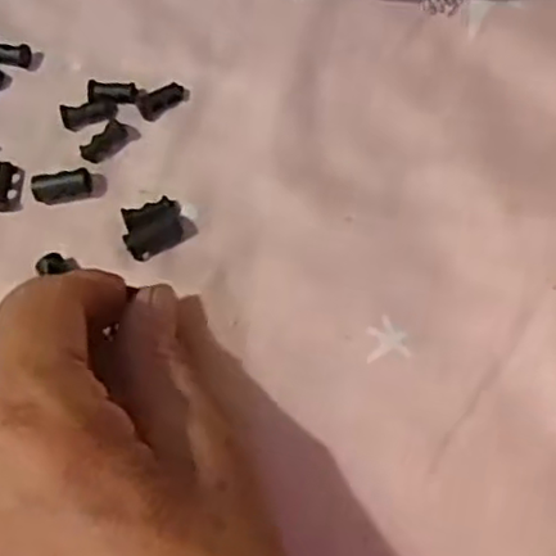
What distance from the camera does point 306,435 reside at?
238 millimetres

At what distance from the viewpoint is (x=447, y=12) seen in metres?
0.29

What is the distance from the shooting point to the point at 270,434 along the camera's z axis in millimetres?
238

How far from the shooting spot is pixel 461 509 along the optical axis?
0.752 ft

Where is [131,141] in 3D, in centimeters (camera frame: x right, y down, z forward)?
(-5.0, -4.7, 27.6)

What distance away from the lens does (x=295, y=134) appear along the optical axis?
0.895 ft

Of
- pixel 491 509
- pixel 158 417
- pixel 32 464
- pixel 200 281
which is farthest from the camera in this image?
pixel 200 281

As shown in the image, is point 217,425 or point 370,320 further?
point 370,320

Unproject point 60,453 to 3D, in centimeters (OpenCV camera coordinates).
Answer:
(-4.4, 3.6, 16.5)

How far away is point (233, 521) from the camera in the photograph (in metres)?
0.18

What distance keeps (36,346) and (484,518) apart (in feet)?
0.43

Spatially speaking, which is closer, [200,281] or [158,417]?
[158,417]

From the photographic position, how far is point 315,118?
27.5cm

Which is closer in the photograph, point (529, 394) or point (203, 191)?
point (529, 394)

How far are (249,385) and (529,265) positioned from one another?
0.09 meters

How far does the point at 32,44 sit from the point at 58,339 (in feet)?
0.49

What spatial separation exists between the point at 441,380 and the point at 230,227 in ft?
0.27

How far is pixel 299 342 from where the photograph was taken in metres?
0.25

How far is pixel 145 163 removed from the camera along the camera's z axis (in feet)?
0.89

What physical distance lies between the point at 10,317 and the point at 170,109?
0.372 ft

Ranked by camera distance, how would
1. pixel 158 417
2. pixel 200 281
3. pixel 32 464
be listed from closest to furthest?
pixel 32 464 < pixel 158 417 < pixel 200 281

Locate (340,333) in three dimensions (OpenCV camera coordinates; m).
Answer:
(0.019, 0.017, 0.248)

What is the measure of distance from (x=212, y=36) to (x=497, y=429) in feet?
0.54
